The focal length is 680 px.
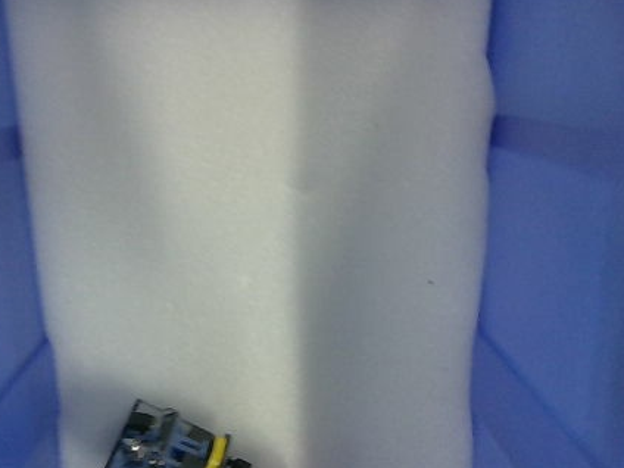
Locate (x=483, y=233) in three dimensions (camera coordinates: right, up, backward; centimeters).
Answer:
(6.5, 0.0, -26.2)

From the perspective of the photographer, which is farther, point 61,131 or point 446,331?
point 446,331

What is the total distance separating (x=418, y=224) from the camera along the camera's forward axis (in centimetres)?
26.1

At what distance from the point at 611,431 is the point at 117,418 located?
185 mm

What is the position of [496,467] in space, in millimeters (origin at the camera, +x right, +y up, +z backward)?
(70, -88, -258)

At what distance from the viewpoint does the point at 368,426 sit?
0.921ft

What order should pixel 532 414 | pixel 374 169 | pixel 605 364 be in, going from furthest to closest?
pixel 374 169, pixel 532 414, pixel 605 364

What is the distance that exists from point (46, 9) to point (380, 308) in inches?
6.43

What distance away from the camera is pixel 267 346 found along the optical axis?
0.27 meters

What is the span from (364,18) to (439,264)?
9.5 cm

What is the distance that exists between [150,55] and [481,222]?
0.446 ft

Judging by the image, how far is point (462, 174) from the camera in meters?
0.26

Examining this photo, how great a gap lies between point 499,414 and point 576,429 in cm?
5.7

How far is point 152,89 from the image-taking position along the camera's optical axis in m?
0.24

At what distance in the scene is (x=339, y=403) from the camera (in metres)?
0.28

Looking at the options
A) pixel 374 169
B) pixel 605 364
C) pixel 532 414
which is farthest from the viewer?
pixel 374 169

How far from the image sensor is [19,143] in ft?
0.80

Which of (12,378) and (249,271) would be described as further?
(249,271)

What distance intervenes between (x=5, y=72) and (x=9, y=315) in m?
0.08

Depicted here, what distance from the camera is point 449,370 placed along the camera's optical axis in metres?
0.28

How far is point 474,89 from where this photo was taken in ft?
0.82

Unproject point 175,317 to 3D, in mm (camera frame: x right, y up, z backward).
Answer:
(-54, -33, -264)
